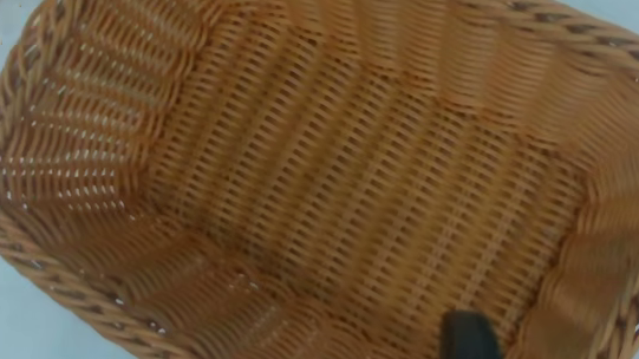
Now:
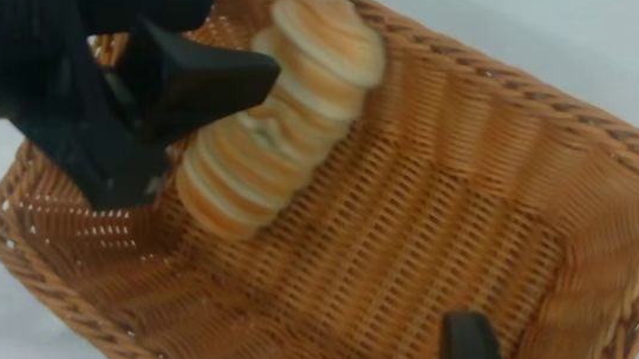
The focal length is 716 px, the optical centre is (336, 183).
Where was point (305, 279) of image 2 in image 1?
[305, 232]
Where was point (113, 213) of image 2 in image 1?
[98, 172]
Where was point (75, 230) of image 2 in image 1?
[55, 193]
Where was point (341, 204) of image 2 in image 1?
[340, 150]
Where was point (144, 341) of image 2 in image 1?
[133, 310]
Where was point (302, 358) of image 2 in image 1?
[306, 316]
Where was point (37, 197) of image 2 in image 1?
[10, 160]
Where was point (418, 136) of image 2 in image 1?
[420, 71]
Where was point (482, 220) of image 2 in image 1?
[492, 159]
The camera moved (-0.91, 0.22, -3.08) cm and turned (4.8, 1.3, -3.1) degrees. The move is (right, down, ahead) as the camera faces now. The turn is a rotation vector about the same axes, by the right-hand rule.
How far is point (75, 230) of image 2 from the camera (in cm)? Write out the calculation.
In image 1: (55, 193)
Lens distortion: small
With the camera's turn undone = (55, 193) rotated by (-4.8, -1.3, 3.1) degrees = (33, 238)
Shift in x = 33 - 75 = -42 px
Pixels from centre = 33 - 336 = -303 px
Depth = (focal length * move right - pixels from centre * move ahead) / shift = (716 * (-0.91) - (-303) * (-3.08)) / (-42) = (-651.56 - 933.24) / (-42) = -1584.8 / (-42) = 37.7 cm
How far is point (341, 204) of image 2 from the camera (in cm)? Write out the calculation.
In image 1: (340, 150)
Lens distortion: small
With the camera's turn undone = (340, 150) rotated by (-4.8, -1.3, 3.1) degrees = (324, 210)
Shift in x = 324 - 341 = -17 px
Pixels from centre = 324 - 336 = -12 px
Depth = (focal length * move right - pixels from centre * move ahead) / shift = (716 * (-0.91) - (-12) * (-3.08)) / (-17) = (-651.56 - 36.96) / (-17) = -688.52 / (-17) = 40.5 cm
